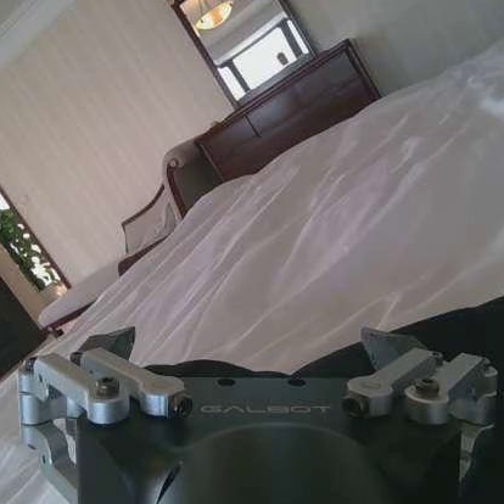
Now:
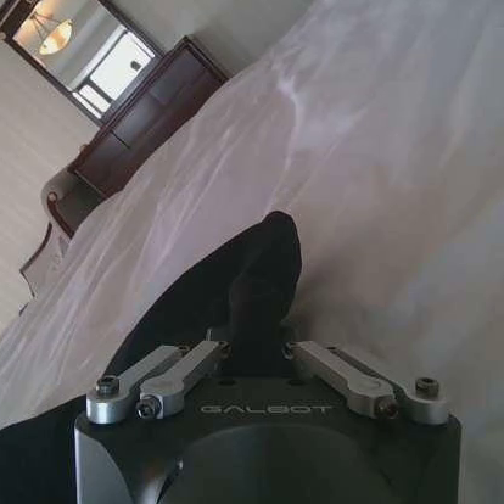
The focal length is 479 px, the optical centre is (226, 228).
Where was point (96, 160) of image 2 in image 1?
[224, 139]
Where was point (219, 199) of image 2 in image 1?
[418, 211]
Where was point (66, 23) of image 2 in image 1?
[227, 4]
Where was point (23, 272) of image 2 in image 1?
[124, 226]
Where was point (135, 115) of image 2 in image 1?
[274, 105]
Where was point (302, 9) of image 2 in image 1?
[479, 38]
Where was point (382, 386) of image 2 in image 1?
on the gripper
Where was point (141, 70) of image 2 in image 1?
[290, 63]
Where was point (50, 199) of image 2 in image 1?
[171, 164]
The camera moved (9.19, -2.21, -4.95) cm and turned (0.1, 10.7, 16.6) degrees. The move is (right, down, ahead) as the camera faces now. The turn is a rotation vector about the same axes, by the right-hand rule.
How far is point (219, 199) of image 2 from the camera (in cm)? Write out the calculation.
Match in image 1: (418, 211)
Lens distortion: small
Without the rotation = (418, 211) rotated by (-0.1, -10.7, -16.6) degrees = (310, 174)
Parallax in x = 310 - 219 = 91 px
Pixels from centre = 310 - 226 = 84 px
Depth = (focal length · move right - pixels from centre · move ahead) / parallax = (479 · 9.19 - 84 · (-4.95)) / 91 = (4402.01 - (-415.8)) / 91 = 4817.81 / 91 = 52.9 cm
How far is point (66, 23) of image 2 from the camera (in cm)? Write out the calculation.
Match in image 1: (227, 4)
Lens distortion: small
Without the rotation = (227, 4) rotated by (-0.1, -10.7, -16.6) degrees = (71, 21)
Parallax in x = 71 - 66 = 5 px, too small to triangulate
Depth by eye ≈ 318.4 cm
